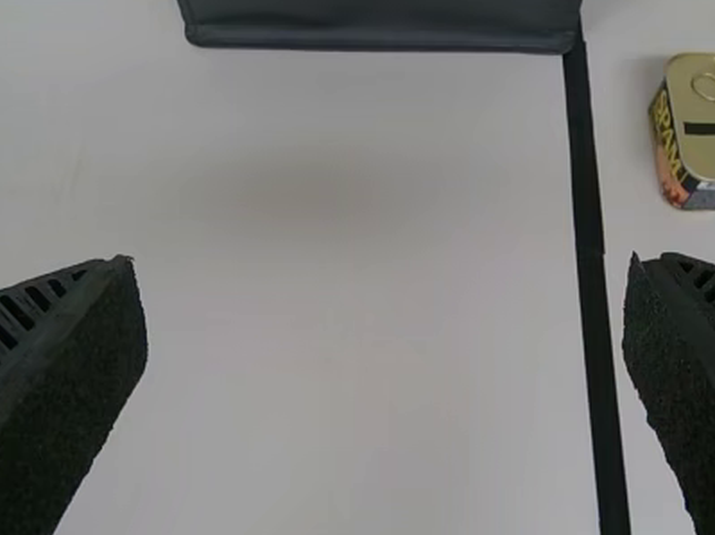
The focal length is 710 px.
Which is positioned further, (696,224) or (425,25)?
(425,25)

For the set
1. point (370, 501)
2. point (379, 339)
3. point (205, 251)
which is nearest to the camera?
point (370, 501)

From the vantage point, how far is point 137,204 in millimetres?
506

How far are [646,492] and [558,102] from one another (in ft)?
0.911

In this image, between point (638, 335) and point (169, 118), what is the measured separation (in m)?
0.478

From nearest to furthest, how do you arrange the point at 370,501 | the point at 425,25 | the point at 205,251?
the point at 370,501
the point at 205,251
the point at 425,25

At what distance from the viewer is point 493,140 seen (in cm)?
50.1

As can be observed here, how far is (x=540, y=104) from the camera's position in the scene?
0.509 meters

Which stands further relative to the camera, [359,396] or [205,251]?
[205,251]

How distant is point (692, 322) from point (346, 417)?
1.183 feet

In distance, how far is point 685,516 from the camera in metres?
0.396

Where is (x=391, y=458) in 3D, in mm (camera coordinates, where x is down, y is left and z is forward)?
(114, -21, 425)

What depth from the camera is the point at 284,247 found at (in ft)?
1.587

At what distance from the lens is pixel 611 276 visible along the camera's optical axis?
454 millimetres

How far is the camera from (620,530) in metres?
0.397

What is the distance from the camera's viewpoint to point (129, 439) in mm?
445

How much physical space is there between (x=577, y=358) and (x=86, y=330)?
382 mm

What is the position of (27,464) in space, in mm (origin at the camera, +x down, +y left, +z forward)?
(22, 37, 85)

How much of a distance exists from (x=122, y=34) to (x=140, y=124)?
8.8 centimetres

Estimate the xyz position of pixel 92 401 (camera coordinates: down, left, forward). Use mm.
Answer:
(18, 36, 101)

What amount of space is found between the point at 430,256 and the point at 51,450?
39.2 centimetres

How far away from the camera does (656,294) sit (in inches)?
3.83

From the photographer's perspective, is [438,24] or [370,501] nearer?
[370,501]
